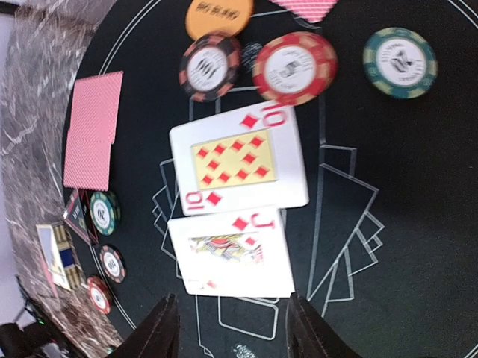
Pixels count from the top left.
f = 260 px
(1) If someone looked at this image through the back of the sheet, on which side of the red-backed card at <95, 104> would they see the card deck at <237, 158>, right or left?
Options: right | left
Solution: left
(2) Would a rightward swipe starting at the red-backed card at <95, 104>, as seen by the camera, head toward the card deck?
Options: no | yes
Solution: yes
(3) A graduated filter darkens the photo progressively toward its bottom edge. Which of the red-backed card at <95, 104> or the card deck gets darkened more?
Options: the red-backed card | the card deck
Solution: the card deck
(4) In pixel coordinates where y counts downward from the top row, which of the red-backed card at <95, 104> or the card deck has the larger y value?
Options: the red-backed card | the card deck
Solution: the card deck
